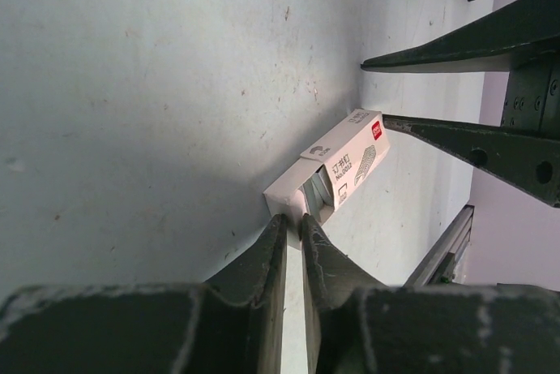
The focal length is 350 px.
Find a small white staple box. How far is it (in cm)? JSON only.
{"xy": [329, 171], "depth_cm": 15.6}
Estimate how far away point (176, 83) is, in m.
0.105
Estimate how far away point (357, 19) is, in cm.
19.5
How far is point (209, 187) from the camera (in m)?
0.122
